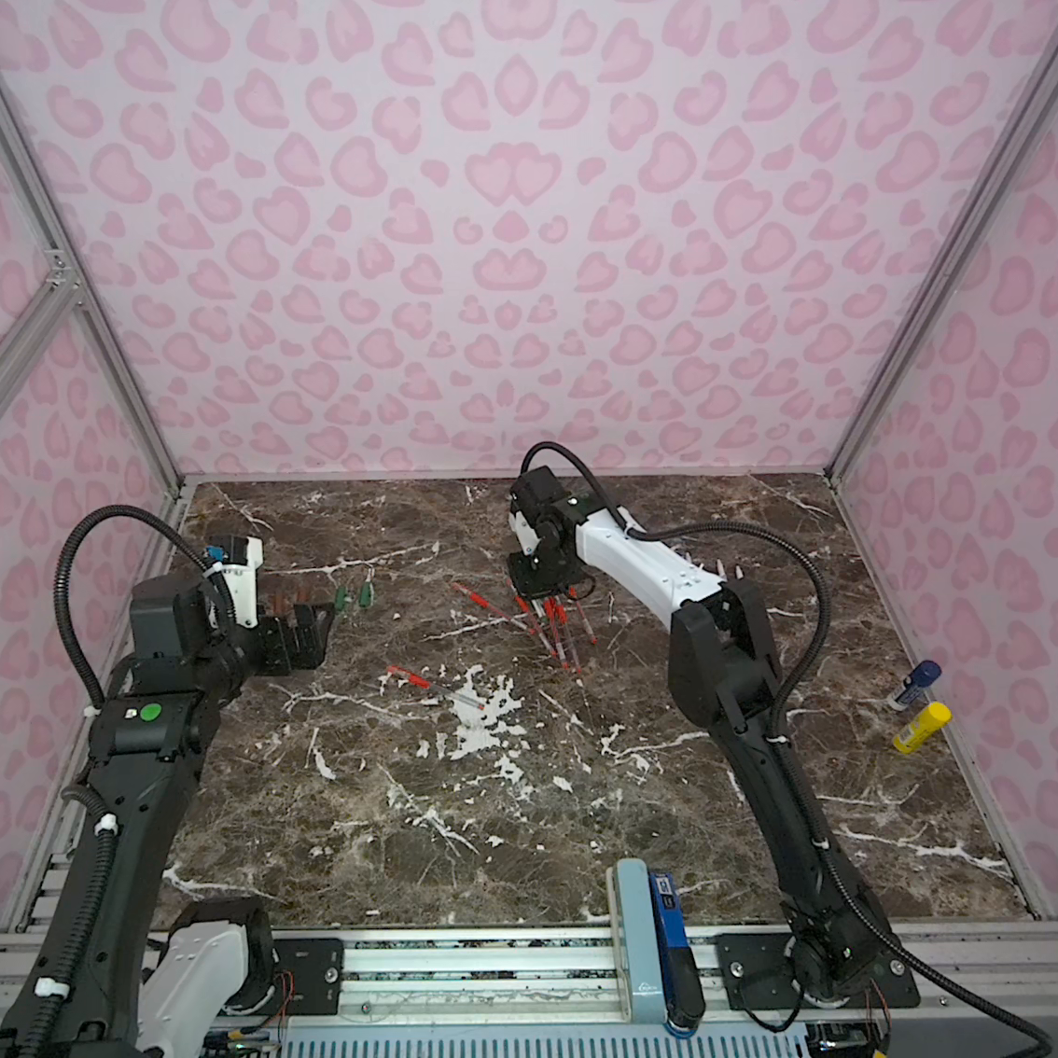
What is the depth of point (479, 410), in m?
1.17
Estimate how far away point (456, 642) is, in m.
1.02
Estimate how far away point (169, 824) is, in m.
0.50
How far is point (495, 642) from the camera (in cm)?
101.7
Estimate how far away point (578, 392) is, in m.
1.14
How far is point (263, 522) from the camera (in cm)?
117.1
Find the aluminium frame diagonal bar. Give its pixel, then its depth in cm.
(36, 329), 85.4 cm
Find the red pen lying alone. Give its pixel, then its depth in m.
(395, 669), 0.990 m
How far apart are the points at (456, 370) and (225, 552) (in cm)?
55.6
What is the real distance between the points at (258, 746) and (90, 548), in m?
0.41
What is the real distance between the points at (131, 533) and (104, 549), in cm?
9.3
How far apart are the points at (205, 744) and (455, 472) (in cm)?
74.5
